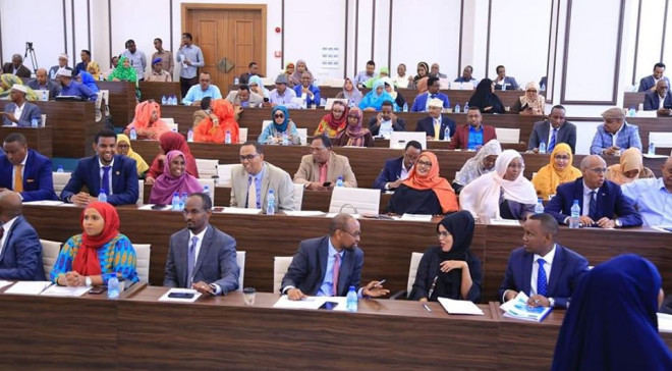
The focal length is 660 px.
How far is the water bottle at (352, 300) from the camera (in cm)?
322.9
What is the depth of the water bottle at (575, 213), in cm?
462.3
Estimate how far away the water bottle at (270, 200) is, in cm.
505.3
